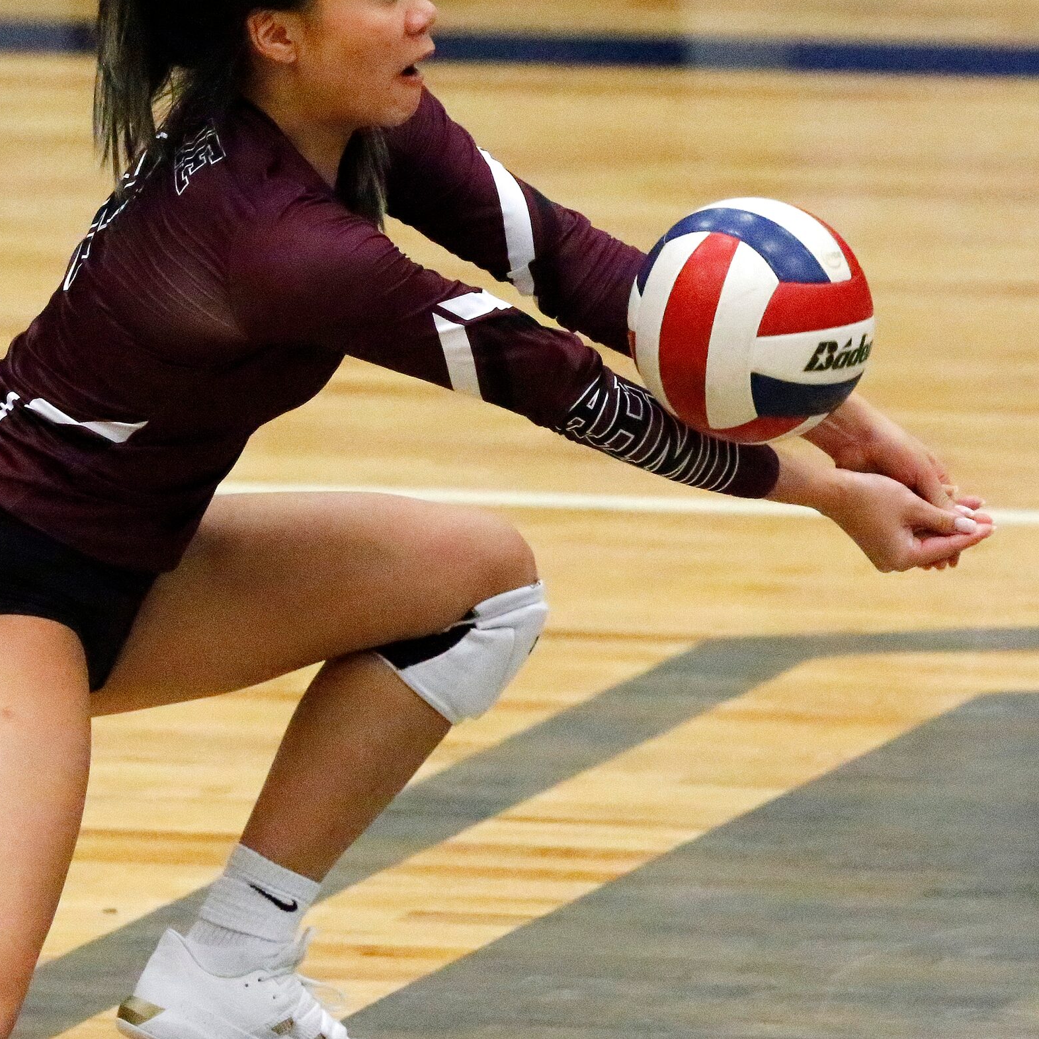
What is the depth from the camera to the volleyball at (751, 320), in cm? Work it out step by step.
Opposite edges: (628, 320), (873, 320)
Actual size across the line of sight ≈ 19.0 cm
Size in the image = 873 − 628 = 245 px
Focal length ≈ 11680 px
Distance = focal length × actual size / size in the image = 11680 × 19.0 / 245 = 905.8 cm
